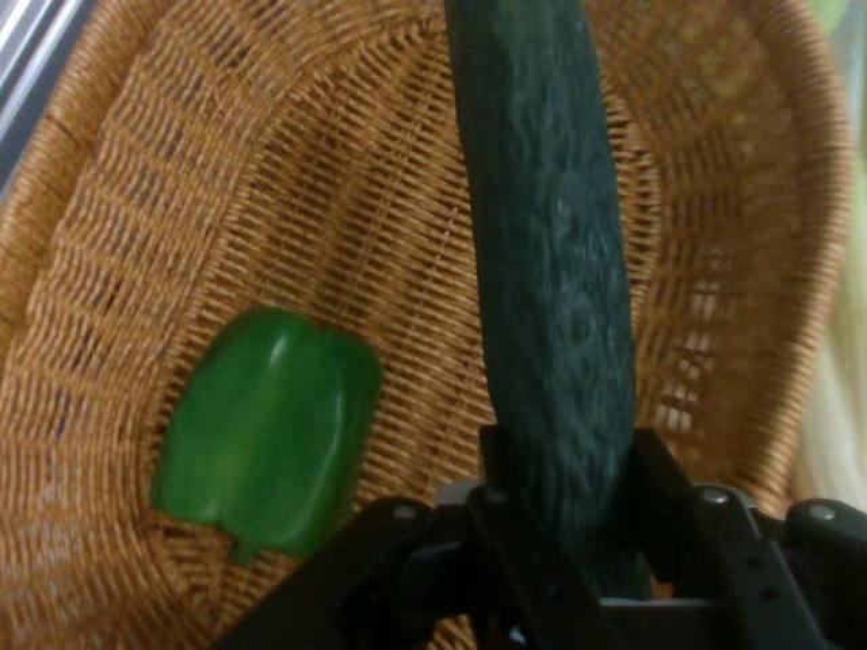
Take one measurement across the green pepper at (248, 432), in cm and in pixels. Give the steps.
True span ≈ 6.6 cm
Edge pixels: (174, 411), (360, 464)
Span in the image = √((360 − 174)² + (464 − 411)²) = 193 px
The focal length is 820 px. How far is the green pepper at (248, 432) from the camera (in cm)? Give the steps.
Distance = focal length × true span ÷ span in the image = 820 × 6.6 ÷ 193 = 28.0 cm
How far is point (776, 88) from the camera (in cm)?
28.1
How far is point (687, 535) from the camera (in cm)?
12.8
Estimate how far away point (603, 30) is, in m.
0.334
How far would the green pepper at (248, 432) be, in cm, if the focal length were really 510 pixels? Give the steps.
Distance = focal length × true span ÷ span in the image = 510 × 6.6 ÷ 193 = 17.4 cm
